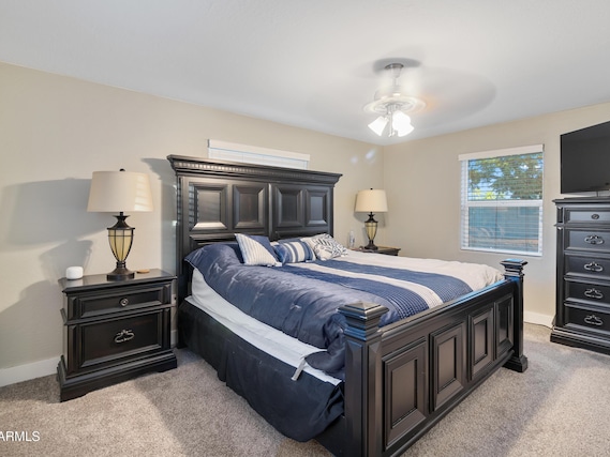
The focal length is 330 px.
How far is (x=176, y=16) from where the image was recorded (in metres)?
1.92

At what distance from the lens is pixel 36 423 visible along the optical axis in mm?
2003

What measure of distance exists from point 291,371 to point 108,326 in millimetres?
1526

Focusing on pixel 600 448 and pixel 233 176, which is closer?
pixel 600 448

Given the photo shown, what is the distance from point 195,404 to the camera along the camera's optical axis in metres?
2.20

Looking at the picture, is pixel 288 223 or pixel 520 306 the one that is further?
pixel 288 223

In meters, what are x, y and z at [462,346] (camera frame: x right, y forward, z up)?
(0.98, 2.05, -0.73)

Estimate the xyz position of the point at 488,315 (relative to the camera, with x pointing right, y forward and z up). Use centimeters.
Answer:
(128, 229, -60)

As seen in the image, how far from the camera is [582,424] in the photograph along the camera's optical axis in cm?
196

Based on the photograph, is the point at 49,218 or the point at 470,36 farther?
the point at 49,218

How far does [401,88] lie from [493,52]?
0.76 m

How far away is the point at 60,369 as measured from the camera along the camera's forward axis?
244cm

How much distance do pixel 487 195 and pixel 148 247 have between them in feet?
13.3

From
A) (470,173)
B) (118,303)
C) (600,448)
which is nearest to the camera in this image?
(600,448)

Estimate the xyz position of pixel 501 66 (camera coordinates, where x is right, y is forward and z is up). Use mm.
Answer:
(1505, 2518, 1240)

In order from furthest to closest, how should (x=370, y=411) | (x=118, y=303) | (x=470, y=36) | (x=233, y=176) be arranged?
(x=233, y=176)
(x=118, y=303)
(x=470, y=36)
(x=370, y=411)

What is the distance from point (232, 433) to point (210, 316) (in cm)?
96

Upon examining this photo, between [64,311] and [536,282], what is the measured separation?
15.3 ft

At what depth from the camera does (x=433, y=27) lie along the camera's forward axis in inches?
78.5

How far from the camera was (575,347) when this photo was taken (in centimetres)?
310

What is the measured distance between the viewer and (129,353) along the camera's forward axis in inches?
99.5

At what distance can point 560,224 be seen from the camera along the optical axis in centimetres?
323

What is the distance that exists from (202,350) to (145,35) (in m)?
2.35
